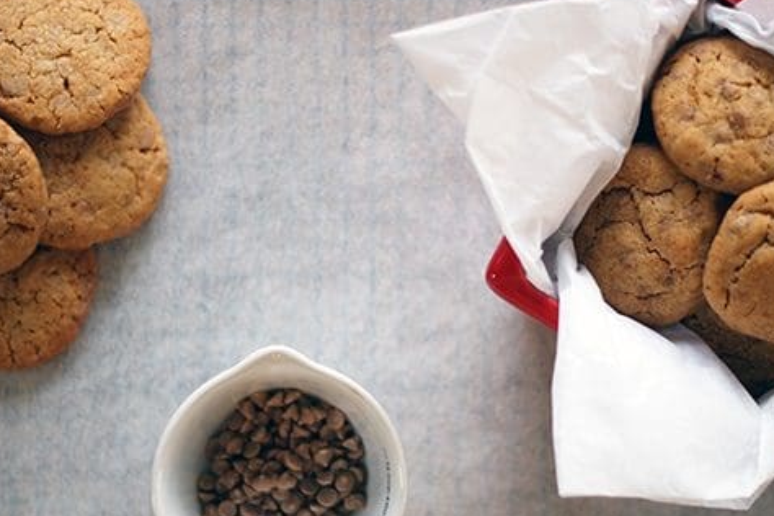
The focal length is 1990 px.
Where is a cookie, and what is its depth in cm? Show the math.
Pixel: (649, 239)
Endpoints: (647, 324), (652, 146)
Span in pixels = sqrt((652 - 647)**2 + (324 - 146)**2) = 178 px
True span ~ 6.5 cm
Distance = focal length * true span / span in pixels = 1990 * 6.5 / 178 = 72.7 cm
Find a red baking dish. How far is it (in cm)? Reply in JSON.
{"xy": [544, 304], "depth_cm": 73.3}
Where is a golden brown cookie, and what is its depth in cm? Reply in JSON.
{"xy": [13, 311], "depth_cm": 77.5}
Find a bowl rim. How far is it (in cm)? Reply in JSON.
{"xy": [389, 446], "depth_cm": 75.1}
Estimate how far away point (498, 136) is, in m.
0.716
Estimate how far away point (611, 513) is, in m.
0.803
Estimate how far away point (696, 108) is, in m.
0.716
